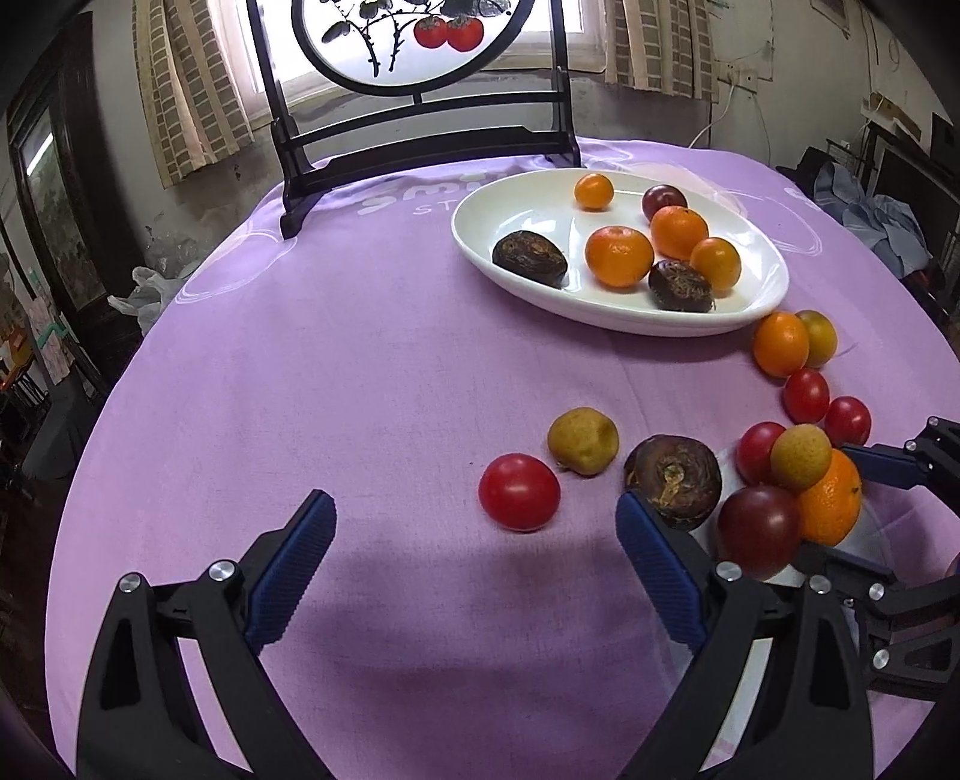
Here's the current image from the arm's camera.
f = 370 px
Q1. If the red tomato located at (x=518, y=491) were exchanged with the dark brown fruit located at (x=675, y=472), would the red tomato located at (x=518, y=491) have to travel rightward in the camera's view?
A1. Yes.

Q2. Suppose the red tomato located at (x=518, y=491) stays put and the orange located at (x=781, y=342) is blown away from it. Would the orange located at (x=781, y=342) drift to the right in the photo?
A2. Yes.

